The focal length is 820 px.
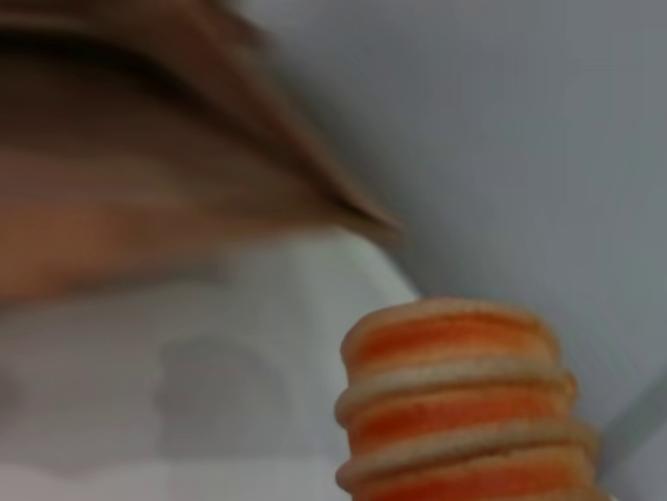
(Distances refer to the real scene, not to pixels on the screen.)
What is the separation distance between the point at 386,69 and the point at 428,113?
0.030 m

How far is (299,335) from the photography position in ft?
1.042

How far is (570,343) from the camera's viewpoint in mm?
357

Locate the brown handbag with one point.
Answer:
(98, 148)

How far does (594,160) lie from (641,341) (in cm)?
7.6

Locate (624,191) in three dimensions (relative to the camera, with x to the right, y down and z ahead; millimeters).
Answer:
(115, -23, 325)

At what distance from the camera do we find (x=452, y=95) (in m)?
0.368

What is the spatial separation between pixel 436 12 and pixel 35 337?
8.45 inches

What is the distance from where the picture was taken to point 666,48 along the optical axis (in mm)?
299

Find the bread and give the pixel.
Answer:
(476, 446)

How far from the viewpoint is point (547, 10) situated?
0.327 m

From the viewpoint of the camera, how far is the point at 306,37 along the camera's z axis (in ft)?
1.362

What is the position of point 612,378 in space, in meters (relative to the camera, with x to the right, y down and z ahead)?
(0.117, 0.054, 0.345)

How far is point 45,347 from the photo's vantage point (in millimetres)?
268

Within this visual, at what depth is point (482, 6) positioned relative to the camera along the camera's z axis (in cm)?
34.6

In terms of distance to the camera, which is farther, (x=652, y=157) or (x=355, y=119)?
(x=355, y=119)

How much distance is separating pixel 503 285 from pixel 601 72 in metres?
0.104
